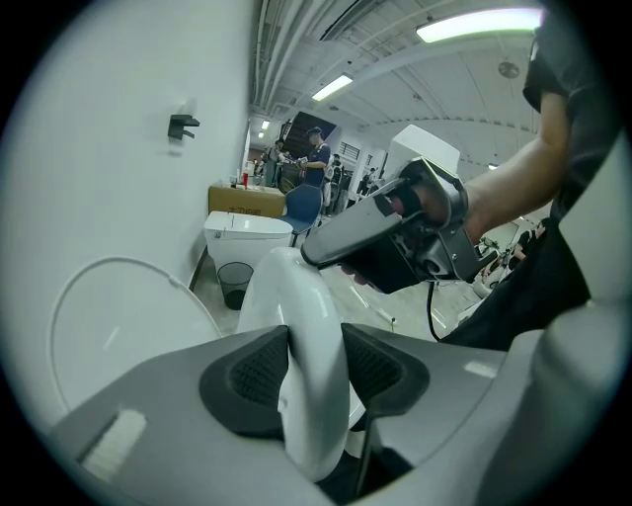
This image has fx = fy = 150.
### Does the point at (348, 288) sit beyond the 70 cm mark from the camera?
yes

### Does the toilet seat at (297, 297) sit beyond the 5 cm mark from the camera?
yes

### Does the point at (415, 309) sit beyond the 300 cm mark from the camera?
no

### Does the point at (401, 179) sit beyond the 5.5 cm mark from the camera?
yes

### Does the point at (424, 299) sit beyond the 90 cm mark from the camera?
yes

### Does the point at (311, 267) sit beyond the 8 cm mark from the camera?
yes

